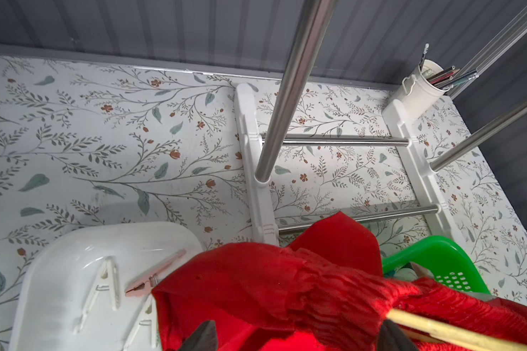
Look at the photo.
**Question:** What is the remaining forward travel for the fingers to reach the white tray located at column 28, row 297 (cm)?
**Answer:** 9.8

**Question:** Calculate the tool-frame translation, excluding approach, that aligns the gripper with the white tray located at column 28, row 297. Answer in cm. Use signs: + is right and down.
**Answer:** [-25.2, 9.3]

